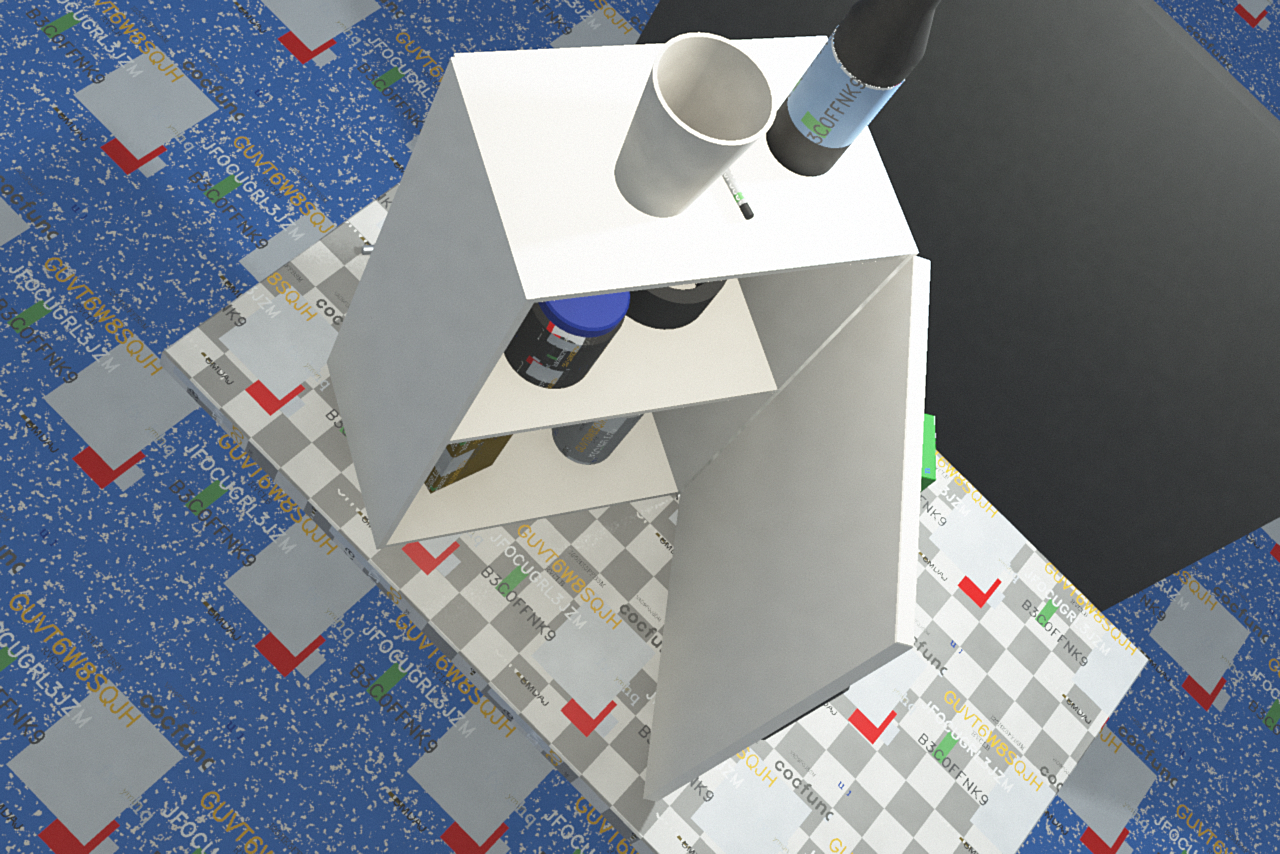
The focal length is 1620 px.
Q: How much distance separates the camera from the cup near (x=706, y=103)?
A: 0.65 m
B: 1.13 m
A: B
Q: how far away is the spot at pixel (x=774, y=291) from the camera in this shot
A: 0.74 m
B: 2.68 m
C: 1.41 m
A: C
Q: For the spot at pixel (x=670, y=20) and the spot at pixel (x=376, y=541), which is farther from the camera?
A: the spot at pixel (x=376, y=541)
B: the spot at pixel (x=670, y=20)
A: B
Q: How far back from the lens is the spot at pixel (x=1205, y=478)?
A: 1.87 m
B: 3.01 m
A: A
